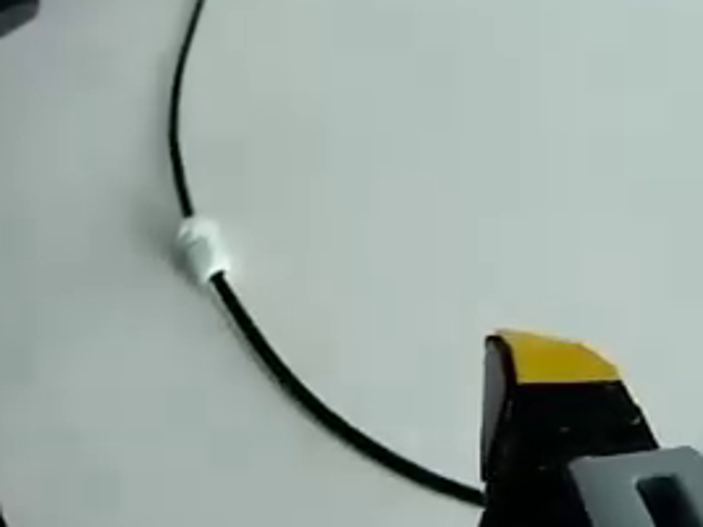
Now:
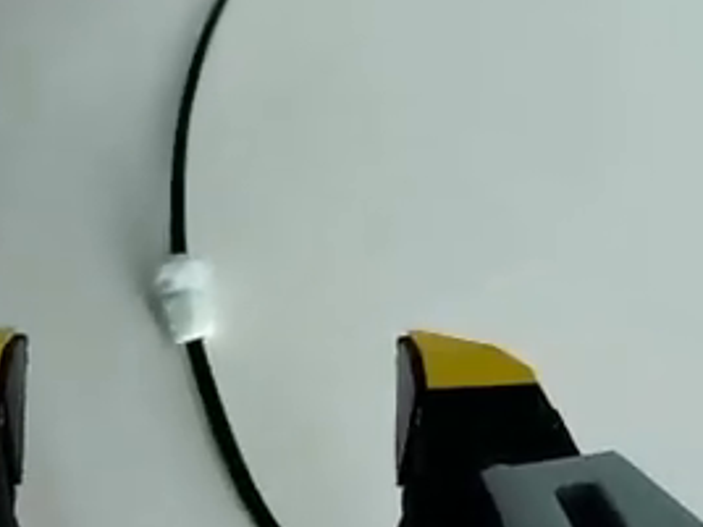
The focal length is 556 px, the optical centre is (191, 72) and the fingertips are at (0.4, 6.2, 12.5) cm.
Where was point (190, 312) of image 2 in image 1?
[208, 256]
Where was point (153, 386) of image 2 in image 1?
[187, 317]
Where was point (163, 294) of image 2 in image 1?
[184, 247]
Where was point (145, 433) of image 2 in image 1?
[191, 354]
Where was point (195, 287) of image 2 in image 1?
[207, 236]
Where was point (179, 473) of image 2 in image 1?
[220, 374]
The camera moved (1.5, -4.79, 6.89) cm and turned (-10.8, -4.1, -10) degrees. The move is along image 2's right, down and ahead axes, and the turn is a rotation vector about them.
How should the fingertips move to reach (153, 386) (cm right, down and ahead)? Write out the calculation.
Match in image 1: (187, 317)
Lens distortion: too large to triangulate
Depth by eye ≈ 17.8 cm
Right of the camera ≈ -1.4 cm
Down from the camera ≈ 11.4 cm
From the fingertips = (right, down, depth) - fingertips = (-1.4, 11.4, 17.8) - (0.4, 6.2, 12.5) = (-1.8, 5.2, 5.3) cm
If I closed now, would that point be between the fingertips? no
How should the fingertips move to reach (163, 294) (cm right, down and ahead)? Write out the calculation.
Match in image 1: (184, 247)
Lens distortion: small
With the camera's turn undone = (184, 247) rotated by (10.8, 4.1, 10) degrees = (203, 137)
Parallax in y = 137 - 294 = -157 px
Pixels from centre = 137 - 72 = 65 px
Depth = (focal length * move down - pixels from centre * move ahead) / parallax = (556 * (-4.79) - 65 * 6.89) / (-157) = (-2663.24 - 447.85) / (-157) = -3111.09 / (-157) = 19.8 cm
Right of the camera ≈ -1.0 cm
Down from the camera ≈ 8.4 cm
From the fingertips = (right, down, depth) - fingertips = (-1.0, 8.4, 19.8) - (0.4, 6.2, 12.5) = (-1.4, 2.2, 7.3) cm
If I closed now, would that point be between the fingertips? no
